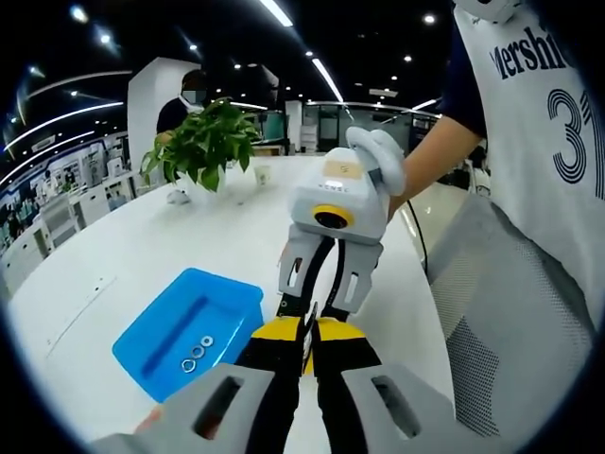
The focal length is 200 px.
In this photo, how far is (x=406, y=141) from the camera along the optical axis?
4.94m

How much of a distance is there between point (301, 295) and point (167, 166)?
1.933 feet

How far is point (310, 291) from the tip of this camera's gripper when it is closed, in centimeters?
5.7

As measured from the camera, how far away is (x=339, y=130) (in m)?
5.45

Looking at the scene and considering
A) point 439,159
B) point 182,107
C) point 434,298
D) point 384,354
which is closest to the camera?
point 384,354

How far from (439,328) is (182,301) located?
345 millimetres

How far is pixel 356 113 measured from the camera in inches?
201.27

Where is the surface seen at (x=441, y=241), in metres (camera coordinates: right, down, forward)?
(0.247, 0.027, 0.297)

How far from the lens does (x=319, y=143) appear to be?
18.910ft

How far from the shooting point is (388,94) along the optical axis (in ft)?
14.09

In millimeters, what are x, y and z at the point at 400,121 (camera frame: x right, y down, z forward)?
(2816, -3109, 4798)

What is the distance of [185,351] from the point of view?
0.557ft

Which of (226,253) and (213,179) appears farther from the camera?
(213,179)

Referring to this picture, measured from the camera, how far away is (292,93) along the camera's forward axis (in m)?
4.91

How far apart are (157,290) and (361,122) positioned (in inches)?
243.53

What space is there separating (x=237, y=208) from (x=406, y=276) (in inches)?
19.17

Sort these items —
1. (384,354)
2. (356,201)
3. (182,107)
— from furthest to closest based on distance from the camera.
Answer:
(182,107) → (384,354) → (356,201)

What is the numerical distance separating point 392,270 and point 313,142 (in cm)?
611.5

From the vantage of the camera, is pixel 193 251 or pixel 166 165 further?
pixel 166 165

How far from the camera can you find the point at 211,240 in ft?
1.33

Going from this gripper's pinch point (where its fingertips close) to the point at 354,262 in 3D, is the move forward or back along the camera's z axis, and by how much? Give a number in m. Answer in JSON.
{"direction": "forward", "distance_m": 0.050}

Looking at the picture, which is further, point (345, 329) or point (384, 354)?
point (384, 354)

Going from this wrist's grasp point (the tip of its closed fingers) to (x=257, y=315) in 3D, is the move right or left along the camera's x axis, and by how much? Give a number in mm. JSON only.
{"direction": "left", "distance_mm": 58}

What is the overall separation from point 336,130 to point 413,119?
2.44 m

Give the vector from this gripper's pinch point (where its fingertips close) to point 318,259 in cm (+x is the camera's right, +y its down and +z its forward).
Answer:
(0.8, -2.9, 6.3)

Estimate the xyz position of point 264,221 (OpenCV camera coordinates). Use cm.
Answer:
(-10.2, -1.2, 48.8)

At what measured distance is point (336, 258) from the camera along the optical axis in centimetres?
35.2
